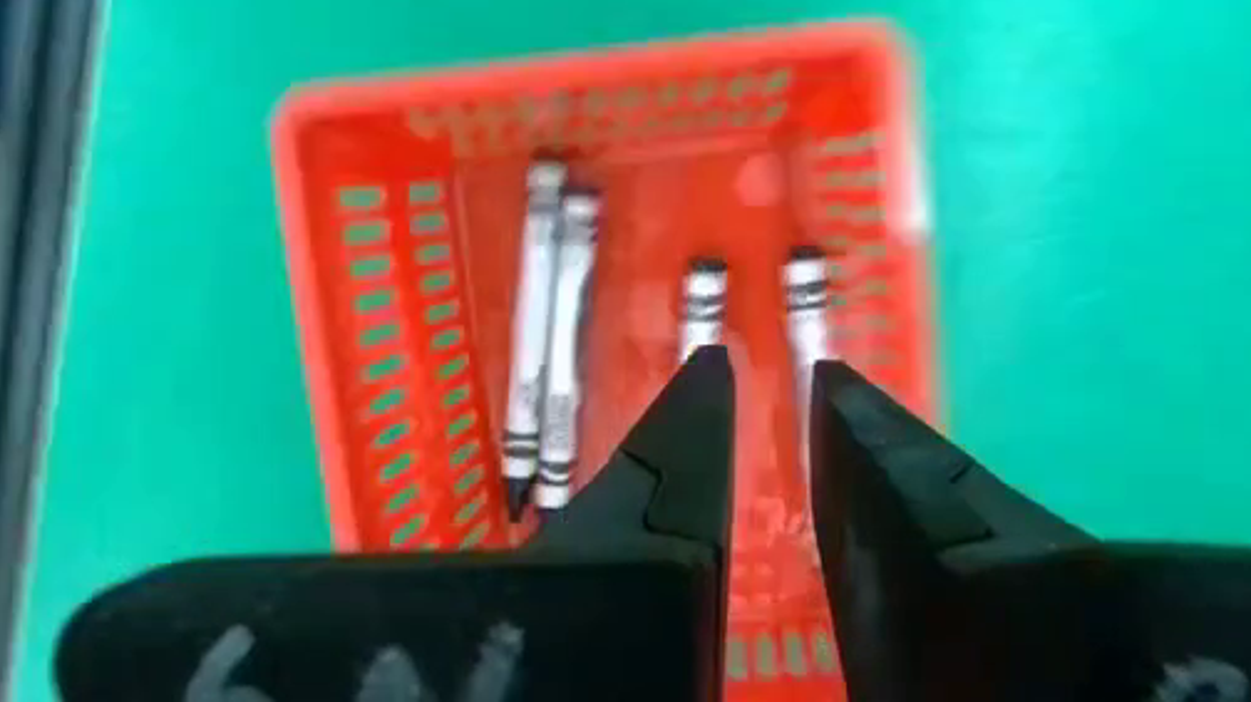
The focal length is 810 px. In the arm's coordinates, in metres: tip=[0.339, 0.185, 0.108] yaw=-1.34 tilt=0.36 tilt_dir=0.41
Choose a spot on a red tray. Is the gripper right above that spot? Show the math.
Red tray: at (341, 132)
Where the gripper would land: (760, 331)
Gap right in the picture ≈ -0.080 m
Gap up in the picture ≈ 0.043 m
Picture right, in the arm's axes = (cos(yaw), sin(yaw)) = (cos(-1.34), sin(-1.34)) = (0.229, -0.973)
Picture up, in the arm's axes = (-sin(yaw), cos(yaw)) = (0.973, 0.229)
Move = gap right × picture right + gap up × picture up = -0.080 × (0.229, -0.973) + 0.043 × (0.973, 0.229) = (0.024, 0.088) m
New position = tip + move = (0.339, 0.185) + (0.024, 0.088) = (0.363, 0.273) m
Distance to move = √(0.024² + 0.088²) = 0.091 m
Lined up (within 0.02 m)? 0.091 ≥ 0.02, so no
